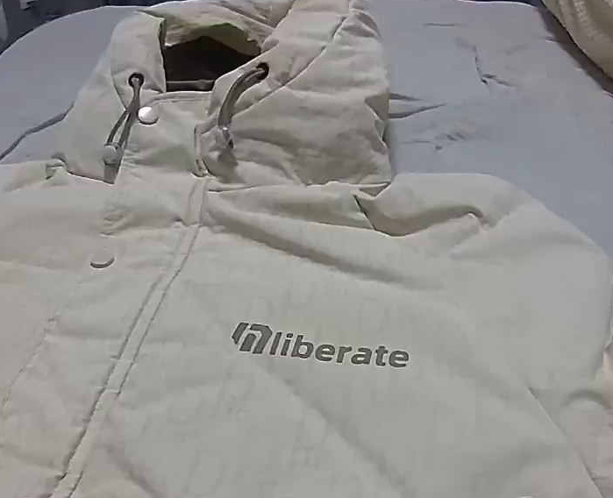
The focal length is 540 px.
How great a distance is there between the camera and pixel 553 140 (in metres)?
0.510

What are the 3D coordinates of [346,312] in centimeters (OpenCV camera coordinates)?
(2.0, 3.2, 27.3)

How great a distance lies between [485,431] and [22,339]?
24.1 centimetres

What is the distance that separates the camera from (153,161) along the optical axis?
37.2 cm

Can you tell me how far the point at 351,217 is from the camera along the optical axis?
13.17 inches

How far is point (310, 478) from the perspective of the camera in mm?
201

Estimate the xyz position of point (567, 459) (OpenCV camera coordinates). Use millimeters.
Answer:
(109, 81, 192)

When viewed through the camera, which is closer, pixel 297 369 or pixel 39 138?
pixel 297 369

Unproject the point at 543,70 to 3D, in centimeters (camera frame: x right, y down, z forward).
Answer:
(33.1, -26.6, 69.0)

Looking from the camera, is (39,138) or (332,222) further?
(39,138)

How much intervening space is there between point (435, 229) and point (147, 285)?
17.3 centimetres

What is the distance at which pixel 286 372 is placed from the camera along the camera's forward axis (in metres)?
0.245

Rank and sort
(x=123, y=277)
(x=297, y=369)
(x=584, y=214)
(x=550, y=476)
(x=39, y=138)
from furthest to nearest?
(x=39, y=138) → (x=584, y=214) → (x=123, y=277) → (x=297, y=369) → (x=550, y=476)

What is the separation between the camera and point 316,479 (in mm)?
201

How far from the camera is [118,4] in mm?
2359

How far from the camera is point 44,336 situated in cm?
26.7

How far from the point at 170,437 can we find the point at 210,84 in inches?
12.01

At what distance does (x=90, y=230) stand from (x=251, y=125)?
0.413ft

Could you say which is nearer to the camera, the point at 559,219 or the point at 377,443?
the point at 377,443

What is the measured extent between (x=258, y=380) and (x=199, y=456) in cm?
4.7

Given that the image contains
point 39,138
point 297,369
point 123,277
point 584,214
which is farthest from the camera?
point 39,138

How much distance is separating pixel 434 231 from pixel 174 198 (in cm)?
16.7

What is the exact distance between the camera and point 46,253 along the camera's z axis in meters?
0.326
